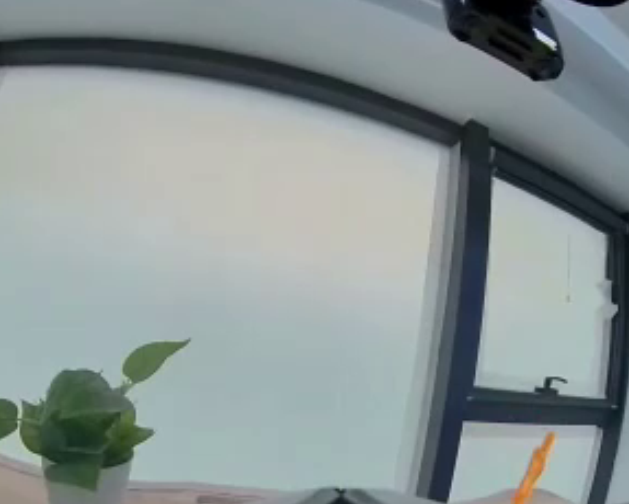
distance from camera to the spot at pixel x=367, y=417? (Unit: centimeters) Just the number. 80.0
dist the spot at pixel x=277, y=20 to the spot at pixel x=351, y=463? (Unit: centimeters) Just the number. 115.7
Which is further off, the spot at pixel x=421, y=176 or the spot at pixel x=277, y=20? spot at pixel x=421, y=176
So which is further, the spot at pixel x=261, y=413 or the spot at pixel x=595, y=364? spot at pixel x=595, y=364
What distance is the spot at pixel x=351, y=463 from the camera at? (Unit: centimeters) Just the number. 76.1
